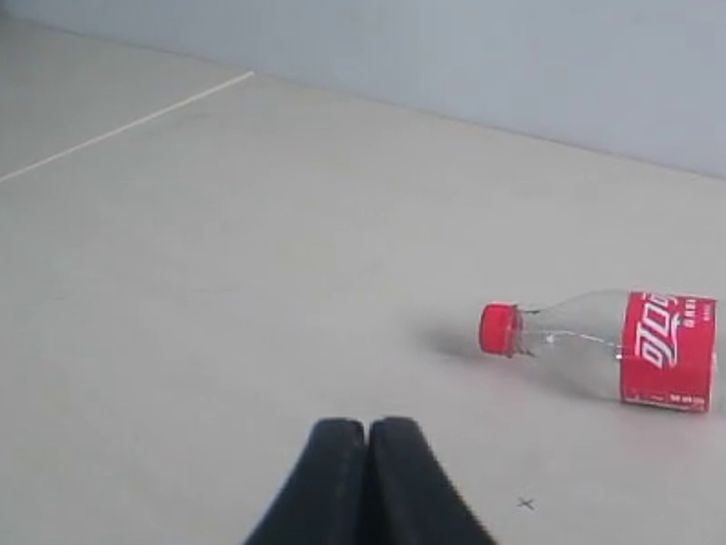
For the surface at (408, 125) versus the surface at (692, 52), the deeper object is the surface at (408, 125).
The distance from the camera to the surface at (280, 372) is 58.9 centimetres.
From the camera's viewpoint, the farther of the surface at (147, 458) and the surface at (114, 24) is the surface at (114, 24).
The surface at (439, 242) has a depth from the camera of 70.7 centimetres.
